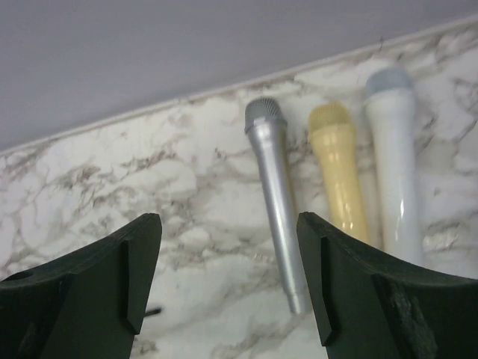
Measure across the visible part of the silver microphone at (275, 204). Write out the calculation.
Actual span: about 23.4 cm
Opposite edges: (261, 98), (290, 311)
Span in the image = sqrt((290 - 261)^2 + (311 - 98)^2) = 215 px
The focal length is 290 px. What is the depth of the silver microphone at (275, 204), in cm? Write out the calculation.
Depth = focal length * actual span / span in the image = 290 * 23.4 / 215 = 31.6 cm
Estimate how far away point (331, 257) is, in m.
0.098
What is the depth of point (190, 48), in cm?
33.5
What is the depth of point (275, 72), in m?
0.378
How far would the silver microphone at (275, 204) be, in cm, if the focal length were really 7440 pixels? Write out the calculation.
Depth = focal length * actual span / span in the image = 7440 * 23.4 / 215 = 809.7 cm
